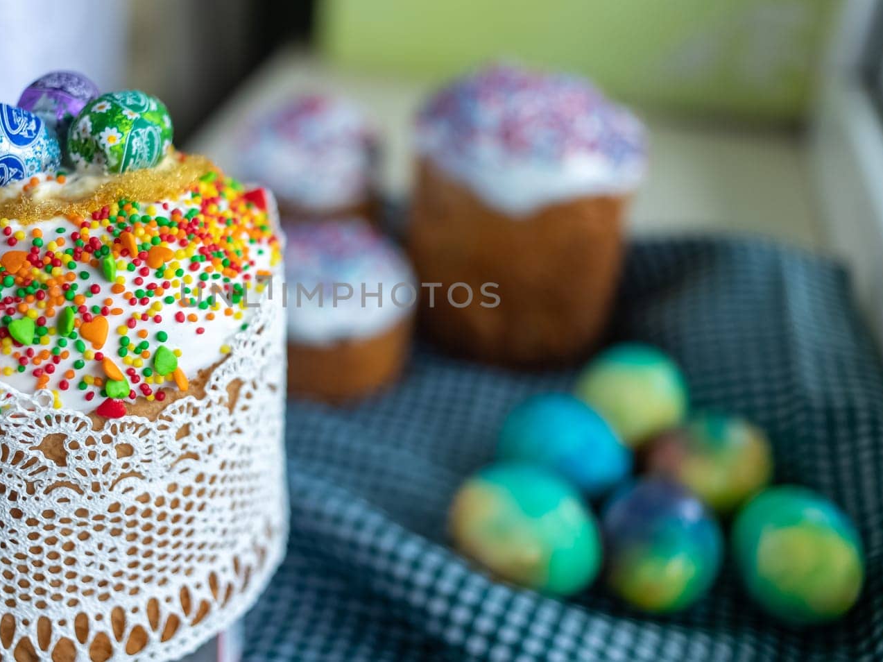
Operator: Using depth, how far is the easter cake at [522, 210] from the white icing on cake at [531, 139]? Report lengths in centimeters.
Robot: About 3.0 cm
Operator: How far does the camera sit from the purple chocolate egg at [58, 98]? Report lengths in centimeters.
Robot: About 41.3 cm
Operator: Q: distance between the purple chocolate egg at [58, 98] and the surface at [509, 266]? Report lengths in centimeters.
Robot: About 26.7 cm
